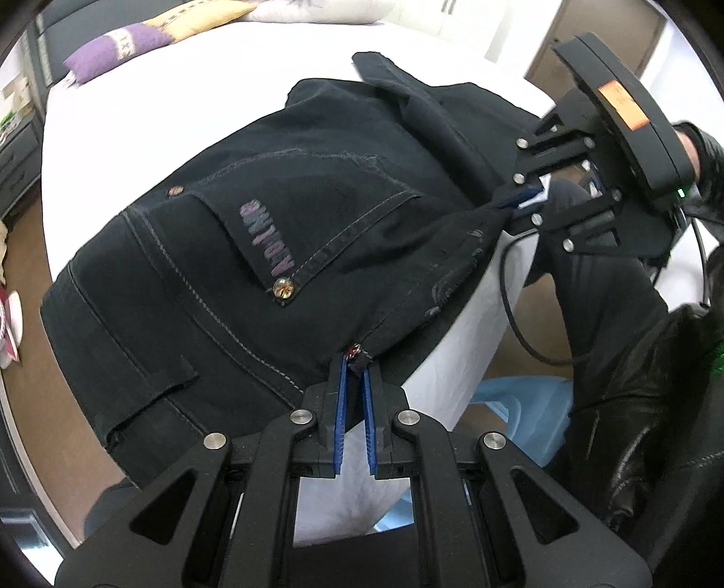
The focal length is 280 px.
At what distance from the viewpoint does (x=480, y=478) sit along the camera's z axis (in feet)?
0.20

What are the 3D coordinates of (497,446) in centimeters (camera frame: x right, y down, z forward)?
(4.0, 4.2, 6.4)

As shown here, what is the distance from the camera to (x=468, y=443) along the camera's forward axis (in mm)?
71

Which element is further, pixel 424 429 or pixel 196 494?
pixel 424 429

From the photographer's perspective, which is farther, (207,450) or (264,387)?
(264,387)

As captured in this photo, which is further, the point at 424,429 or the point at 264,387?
the point at 264,387

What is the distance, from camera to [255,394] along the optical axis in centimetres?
13.5

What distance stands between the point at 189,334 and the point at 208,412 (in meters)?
0.04

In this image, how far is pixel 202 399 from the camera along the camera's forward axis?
4.96 inches

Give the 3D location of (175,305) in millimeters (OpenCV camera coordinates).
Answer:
(-104, 5, 136)

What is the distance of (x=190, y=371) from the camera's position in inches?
5.06

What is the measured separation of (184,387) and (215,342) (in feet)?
0.10

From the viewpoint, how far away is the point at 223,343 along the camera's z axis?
0.457 ft

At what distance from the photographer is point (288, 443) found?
67 millimetres

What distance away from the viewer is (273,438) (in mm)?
67

